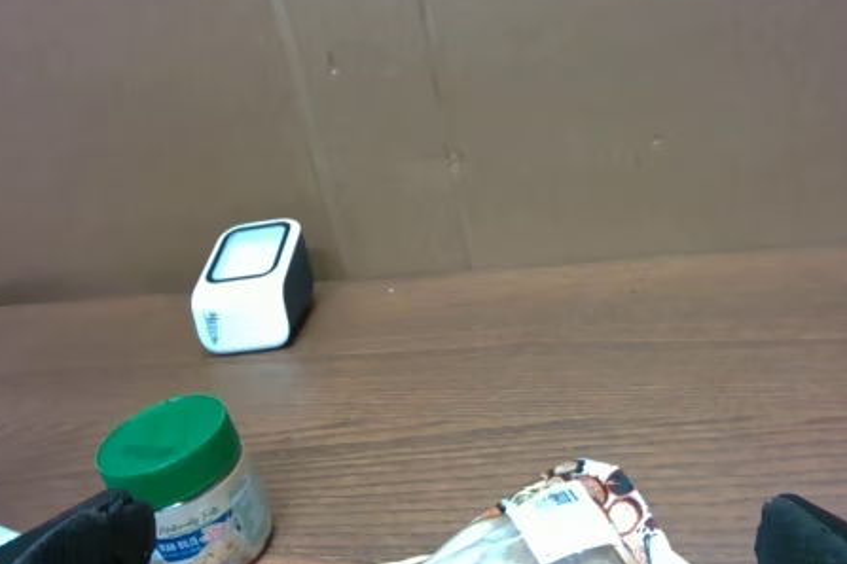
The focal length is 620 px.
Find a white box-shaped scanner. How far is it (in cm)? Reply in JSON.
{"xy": [251, 299], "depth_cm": 54.9}
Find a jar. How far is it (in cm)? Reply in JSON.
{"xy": [171, 455], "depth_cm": 29.9}
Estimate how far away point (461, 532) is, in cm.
33.4
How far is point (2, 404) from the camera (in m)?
0.565
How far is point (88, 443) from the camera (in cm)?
47.9
